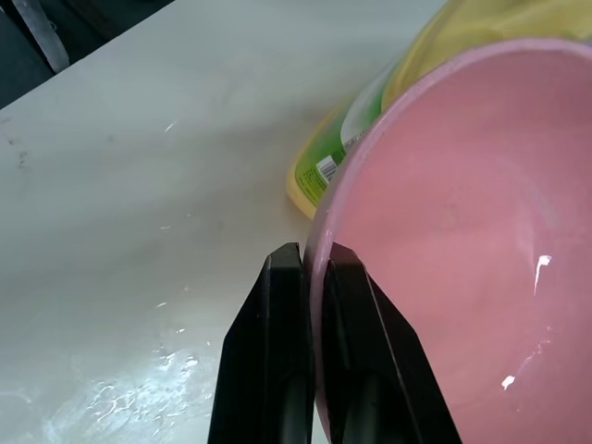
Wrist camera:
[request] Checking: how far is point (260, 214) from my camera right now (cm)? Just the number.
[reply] 28.8
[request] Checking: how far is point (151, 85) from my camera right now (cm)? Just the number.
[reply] 27.7
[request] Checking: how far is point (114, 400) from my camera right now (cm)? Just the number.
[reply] 22.8
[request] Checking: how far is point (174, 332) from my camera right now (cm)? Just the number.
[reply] 24.9
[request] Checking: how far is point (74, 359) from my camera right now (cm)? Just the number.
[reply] 22.5
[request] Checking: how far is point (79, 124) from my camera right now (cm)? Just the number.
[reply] 25.2
